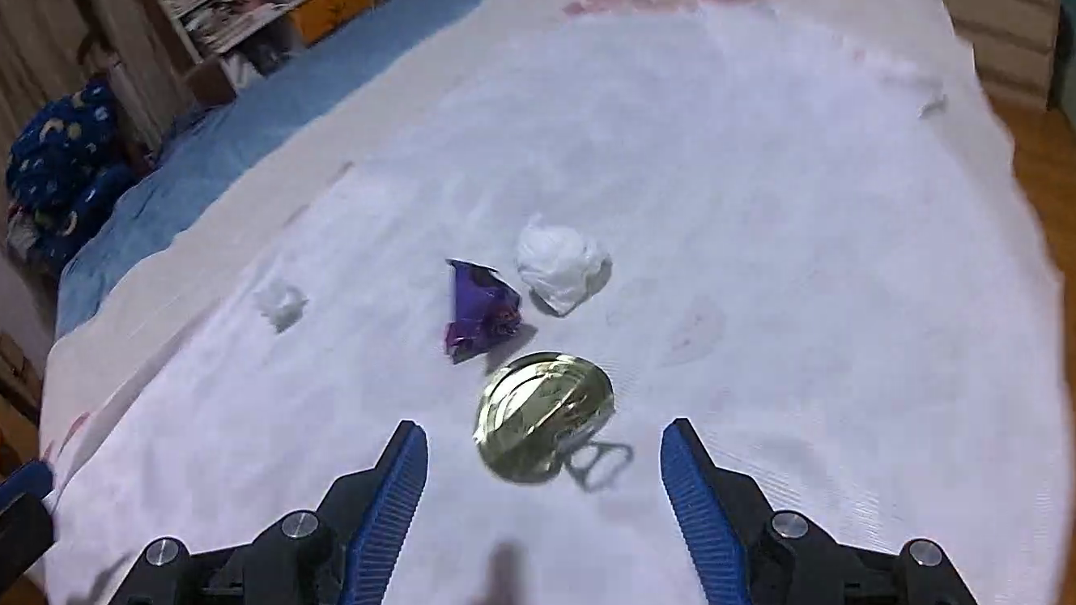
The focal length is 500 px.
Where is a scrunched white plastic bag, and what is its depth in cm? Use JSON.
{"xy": [563, 266], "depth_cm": 23.8}
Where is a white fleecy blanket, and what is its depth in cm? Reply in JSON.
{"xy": [785, 253], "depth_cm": 20.7}
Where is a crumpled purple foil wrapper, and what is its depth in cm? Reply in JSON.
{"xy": [479, 310], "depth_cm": 21.3}
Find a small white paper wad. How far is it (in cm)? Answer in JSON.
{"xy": [281, 304], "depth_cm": 33.2}
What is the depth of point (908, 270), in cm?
17.3
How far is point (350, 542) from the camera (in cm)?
7.3
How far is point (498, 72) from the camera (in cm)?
53.8
